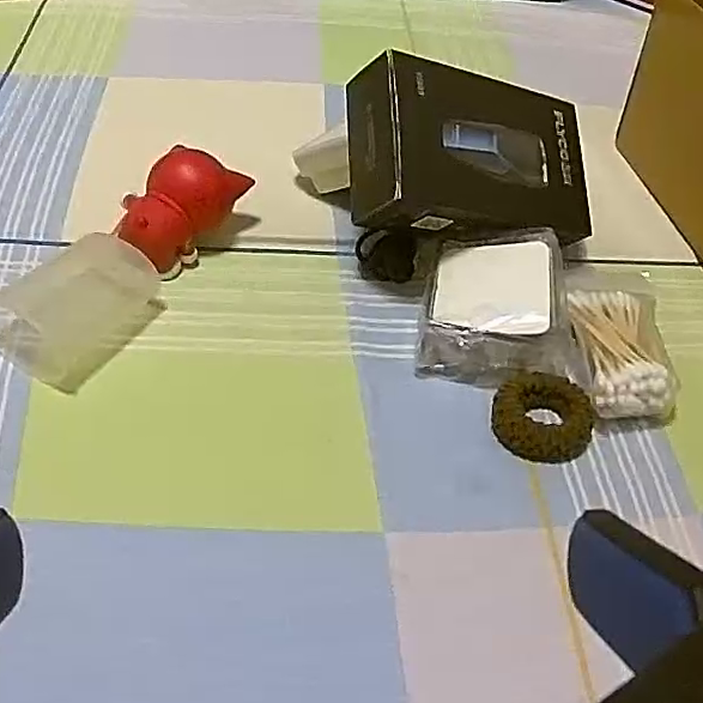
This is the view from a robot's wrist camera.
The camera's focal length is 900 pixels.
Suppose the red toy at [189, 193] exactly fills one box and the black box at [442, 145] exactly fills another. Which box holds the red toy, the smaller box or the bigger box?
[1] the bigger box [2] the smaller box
[2]
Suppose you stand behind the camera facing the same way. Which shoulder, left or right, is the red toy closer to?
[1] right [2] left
[2]
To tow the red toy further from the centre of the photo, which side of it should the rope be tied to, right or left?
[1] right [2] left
[2]
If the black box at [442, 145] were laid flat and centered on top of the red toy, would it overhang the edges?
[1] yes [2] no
[1]
